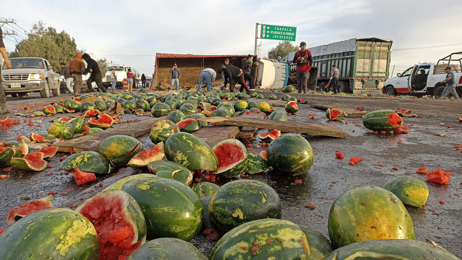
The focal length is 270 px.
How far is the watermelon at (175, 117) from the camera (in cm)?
502.3
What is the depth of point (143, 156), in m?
2.566
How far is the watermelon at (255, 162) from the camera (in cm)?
290.8
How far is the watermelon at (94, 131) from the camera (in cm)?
453.1
